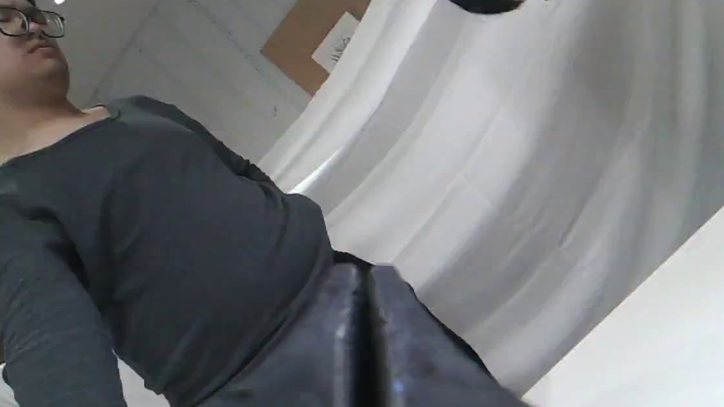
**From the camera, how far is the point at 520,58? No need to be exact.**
The camera is 110 centimeters from the point at 520,58.

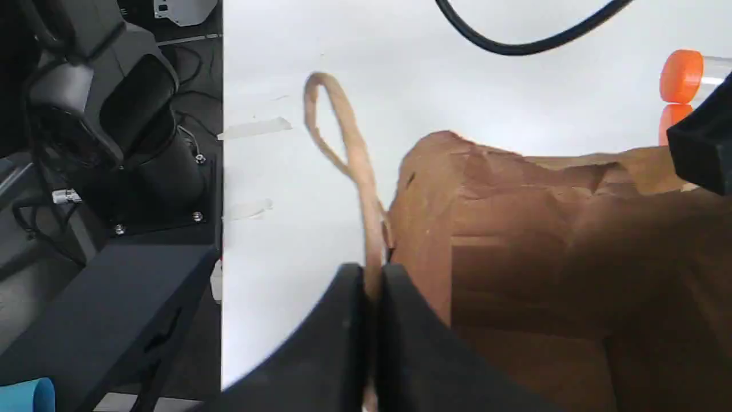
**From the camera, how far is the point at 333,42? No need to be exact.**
The camera is 68 centimeters from the point at 333,42.

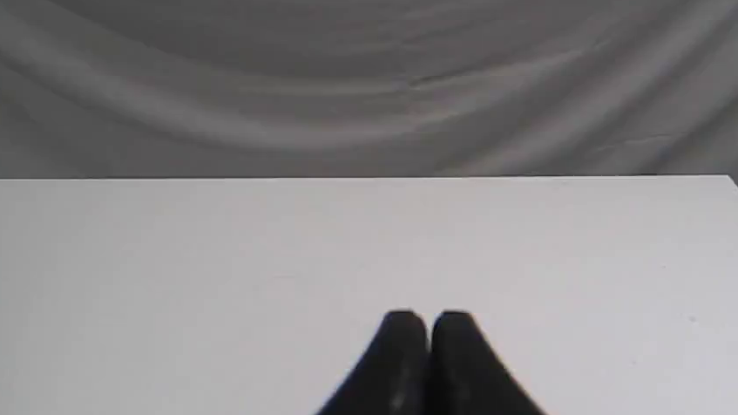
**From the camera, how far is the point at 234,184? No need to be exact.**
The camera is 70 centimeters from the point at 234,184.

